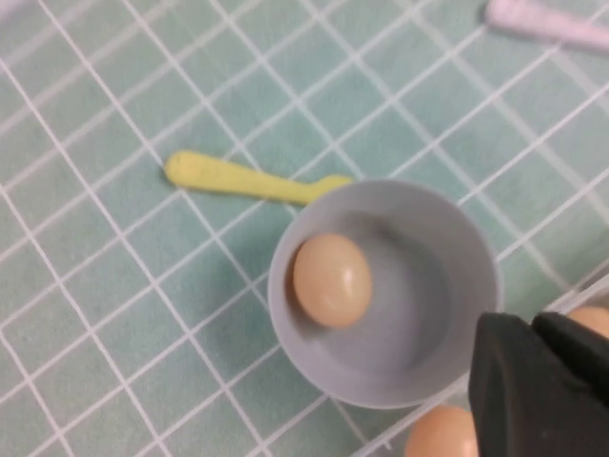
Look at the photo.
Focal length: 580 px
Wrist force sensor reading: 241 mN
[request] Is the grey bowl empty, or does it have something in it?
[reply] The grey bowl has something in it.
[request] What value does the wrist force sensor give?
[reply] The wrist force sensor reads 241 mN.
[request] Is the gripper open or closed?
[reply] Closed, or nearly closed
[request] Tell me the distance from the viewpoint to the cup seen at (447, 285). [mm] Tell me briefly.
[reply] Its depth is about 348 mm.
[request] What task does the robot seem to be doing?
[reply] It seems to be moving eggs between a grey bowl and a container beside it.
